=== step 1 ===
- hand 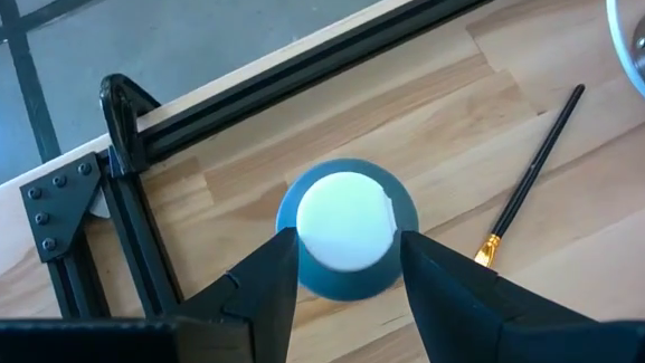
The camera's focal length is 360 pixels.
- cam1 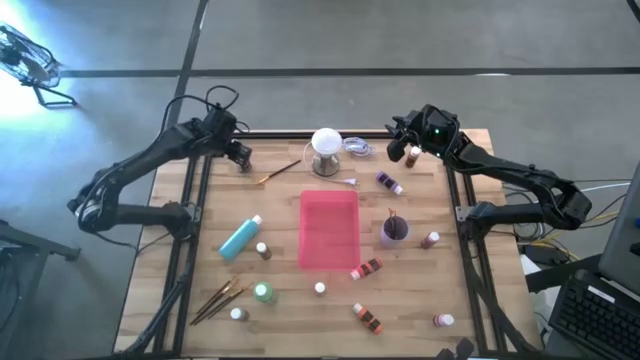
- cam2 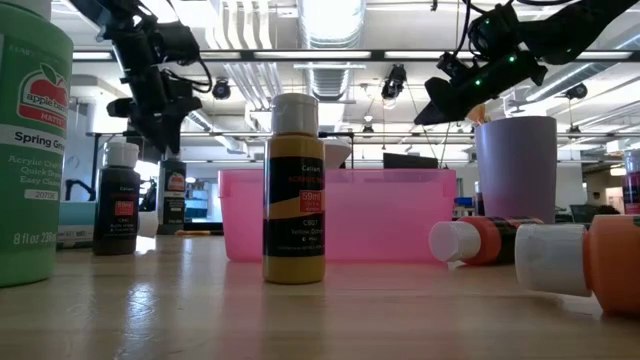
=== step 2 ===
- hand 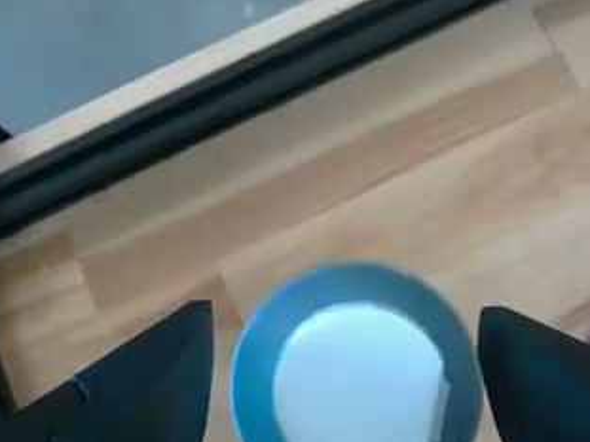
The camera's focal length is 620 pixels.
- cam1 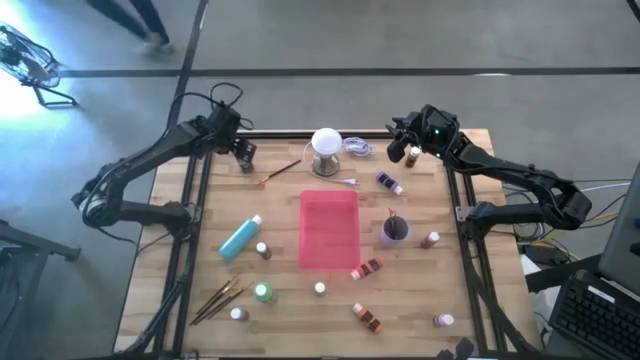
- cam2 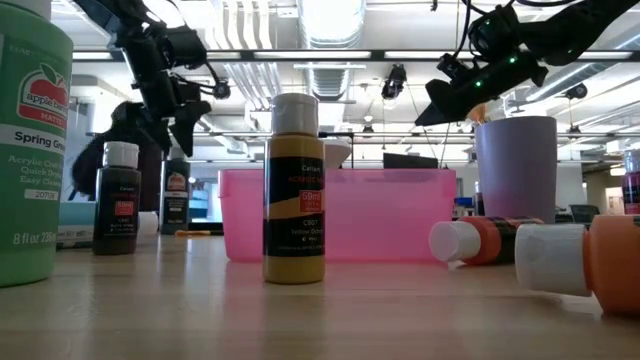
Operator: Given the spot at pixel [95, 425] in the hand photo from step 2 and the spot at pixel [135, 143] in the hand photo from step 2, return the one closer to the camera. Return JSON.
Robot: {"estimate": "spot at pixel [95, 425] in the hand photo from step 2"}
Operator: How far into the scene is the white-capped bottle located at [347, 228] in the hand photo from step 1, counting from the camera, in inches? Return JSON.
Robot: {"estimate_in": 4.1}
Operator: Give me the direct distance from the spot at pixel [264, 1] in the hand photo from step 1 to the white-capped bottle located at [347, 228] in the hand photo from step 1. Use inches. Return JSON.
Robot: {"estimate_in": 52.0}
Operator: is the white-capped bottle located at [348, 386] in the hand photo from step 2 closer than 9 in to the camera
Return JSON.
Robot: {"estimate": true}
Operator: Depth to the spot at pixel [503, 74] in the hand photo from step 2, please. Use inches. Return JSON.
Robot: {"estimate_in": 10.7}
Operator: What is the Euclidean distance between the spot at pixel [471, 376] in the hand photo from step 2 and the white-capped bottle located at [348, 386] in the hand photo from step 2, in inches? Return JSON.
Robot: {"estimate_in": 0.8}
